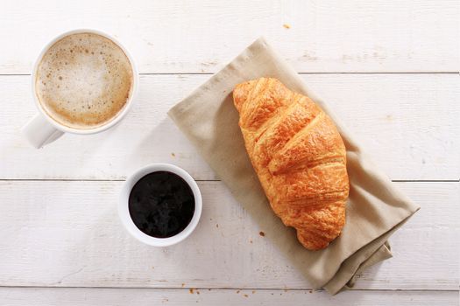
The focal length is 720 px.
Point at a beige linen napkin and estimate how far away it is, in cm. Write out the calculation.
Location: (245, 187)
Endpoints: (203, 84), (378, 260)
Apparent size = √((378 - 203)² + (260 - 84)²) = 248 px
Real size ≈ 22.2 cm
Depth = focal length × real size / apparent size = 720 × 22.2 / 248 = 64.5 cm
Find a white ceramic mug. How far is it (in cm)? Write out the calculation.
Location: (53, 128)
Endpoints: (28, 140), (127, 51)
Apparent size = √((127 - 28)² + (140 - 51)²) = 133 px
Real size ≈ 11.0 cm
Depth = focal length × real size / apparent size = 720 × 11.0 / 133 = 59.5 cm
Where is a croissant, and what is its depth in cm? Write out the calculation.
Location: (294, 158)
Endpoints: (259, 79), (331, 240)
Apparent size = √((331 - 259)² + (240 - 79)²) = 176 px
Real size ≈ 14.8 cm
Depth = focal length × real size / apparent size = 720 × 14.8 / 176 = 60.5 cm
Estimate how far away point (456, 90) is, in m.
0.660
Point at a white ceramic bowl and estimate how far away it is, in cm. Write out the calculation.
Location: (126, 211)
Endpoints: (120, 217), (200, 192)
Apparent size = √((200 - 120)² + (217 - 192)²) = 84 px
Real size ≈ 7.2 cm
Depth = focal length × real size / apparent size = 720 × 7.2 / 84 = 61.7 cm
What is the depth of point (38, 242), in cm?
66.7
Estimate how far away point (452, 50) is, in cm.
66.1
